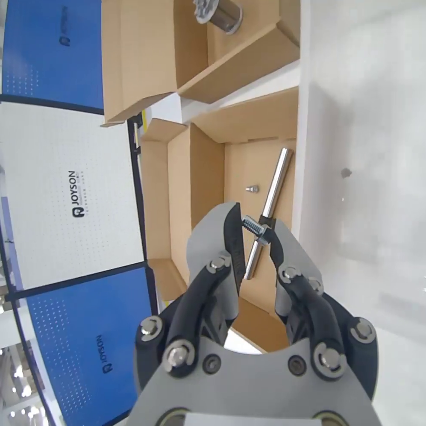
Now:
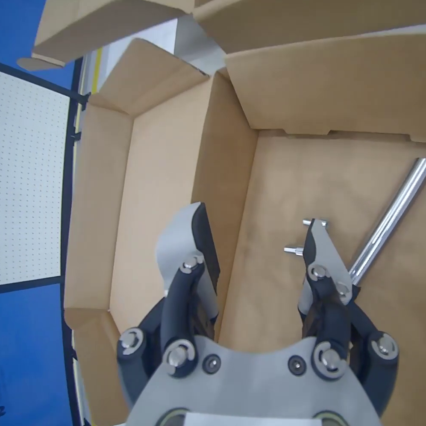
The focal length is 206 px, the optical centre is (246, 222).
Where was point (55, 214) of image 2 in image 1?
[132, 213]
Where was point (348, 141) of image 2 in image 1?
[261, 142]
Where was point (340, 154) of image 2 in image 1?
[258, 150]
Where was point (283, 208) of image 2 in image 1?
[239, 183]
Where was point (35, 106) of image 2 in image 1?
[104, 132]
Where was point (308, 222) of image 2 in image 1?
[249, 188]
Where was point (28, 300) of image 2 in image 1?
[123, 279]
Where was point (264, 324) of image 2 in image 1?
hidden
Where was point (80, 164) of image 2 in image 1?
[143, 176]
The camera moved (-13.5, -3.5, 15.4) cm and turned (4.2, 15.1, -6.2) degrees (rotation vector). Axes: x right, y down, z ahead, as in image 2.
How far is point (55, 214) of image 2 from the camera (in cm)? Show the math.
In image 1: (132, 213)
Lens distortion: too large to triangulate
Depth by eye ≈ 140.6 cm
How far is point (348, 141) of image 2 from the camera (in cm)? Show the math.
In image 1: (261, 142)
Lens distortion: small
With the camera's turn undone = (261, 142) rotated by (-4.2, -15.1, 6.2) degrees = (214, 157)
Shift in x = 214 − 348 = -134 px
Pixels from centre = 214 − 246 = -32 px
Depth = (focal length × move right − pixels from centre × move ahead) ÷ shift = (206 × (-13.5) − (-32) × 15.4) ÷ (-134) = (-2781 − (-492.8)) ÷ (-134) = -2288.2 ÷ (-134) = 17.1 cm
